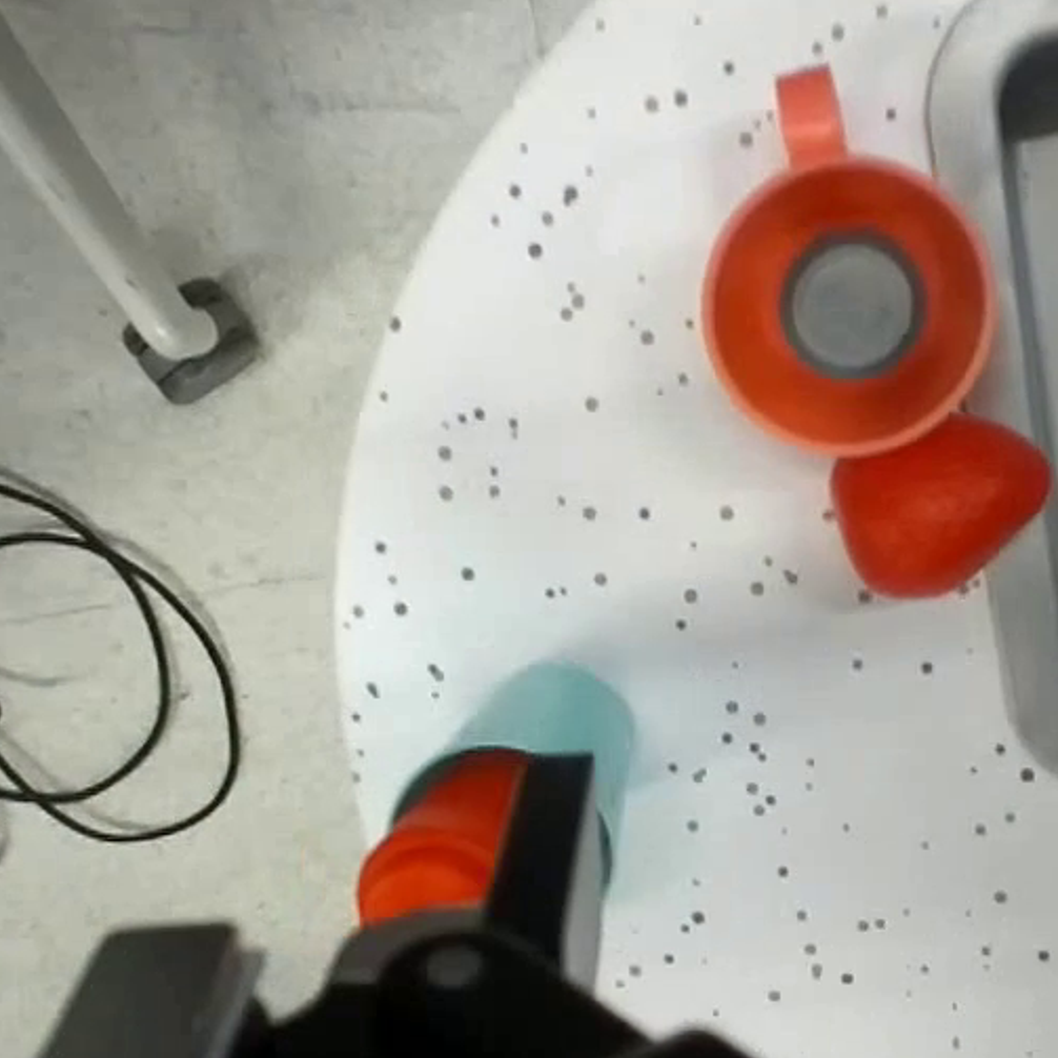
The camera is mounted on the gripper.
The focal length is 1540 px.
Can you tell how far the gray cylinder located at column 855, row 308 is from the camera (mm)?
291
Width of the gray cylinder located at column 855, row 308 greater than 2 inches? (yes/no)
No.
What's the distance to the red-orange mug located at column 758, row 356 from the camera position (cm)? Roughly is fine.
31
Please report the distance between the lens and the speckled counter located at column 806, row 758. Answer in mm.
382
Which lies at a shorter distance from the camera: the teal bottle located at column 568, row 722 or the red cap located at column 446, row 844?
red cap
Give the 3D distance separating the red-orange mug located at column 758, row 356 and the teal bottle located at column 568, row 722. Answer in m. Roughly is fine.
0.10
